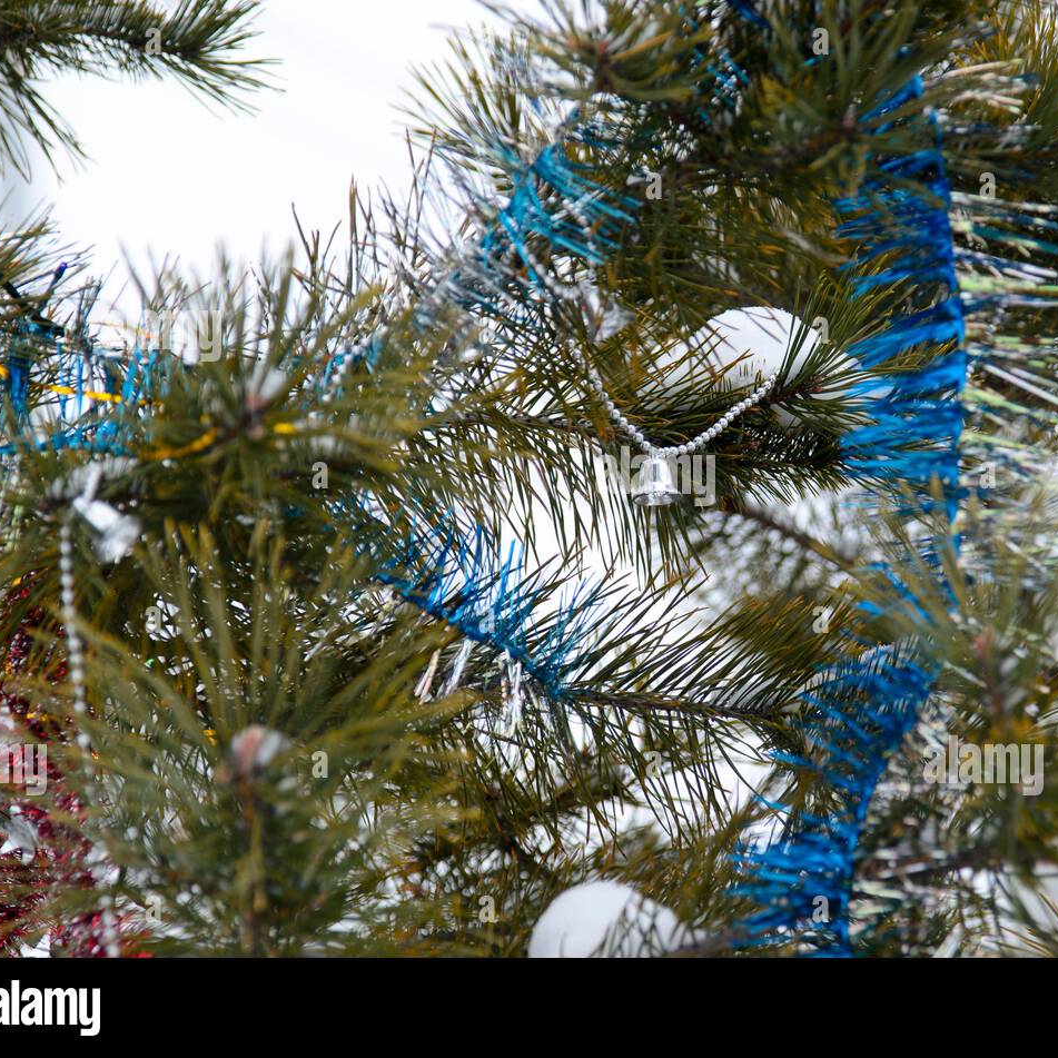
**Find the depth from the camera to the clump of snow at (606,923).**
81.1 centimetres from the camera.

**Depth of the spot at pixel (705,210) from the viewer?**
Its depth is about 90.1 centimetres.

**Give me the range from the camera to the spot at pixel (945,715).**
It's roughly 77.2 centimetres from the lens.

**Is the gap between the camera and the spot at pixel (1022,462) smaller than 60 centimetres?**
no

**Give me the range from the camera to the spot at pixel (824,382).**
Approximately 97.1 centimetres.

